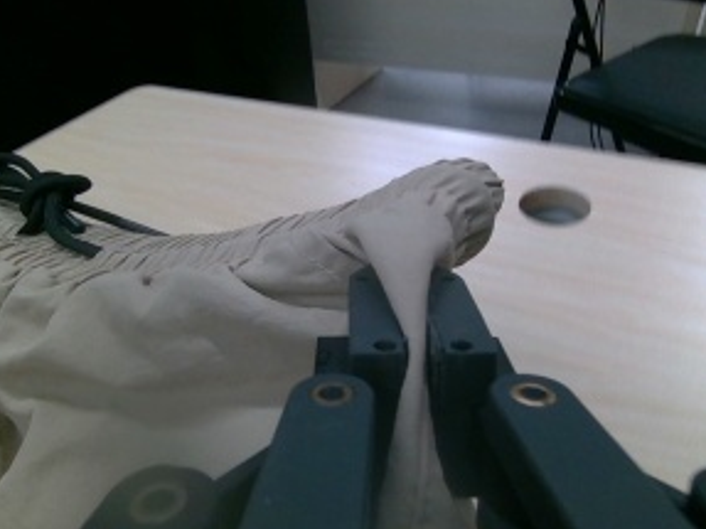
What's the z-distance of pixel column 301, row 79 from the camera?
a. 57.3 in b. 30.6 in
a
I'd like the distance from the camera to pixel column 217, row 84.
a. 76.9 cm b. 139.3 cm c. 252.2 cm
b
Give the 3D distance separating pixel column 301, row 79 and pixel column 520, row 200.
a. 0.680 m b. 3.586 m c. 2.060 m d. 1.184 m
d
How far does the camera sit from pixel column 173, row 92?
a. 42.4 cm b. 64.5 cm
b
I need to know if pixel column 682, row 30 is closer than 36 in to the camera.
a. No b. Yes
a
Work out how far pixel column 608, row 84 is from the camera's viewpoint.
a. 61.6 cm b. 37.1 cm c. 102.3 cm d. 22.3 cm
c
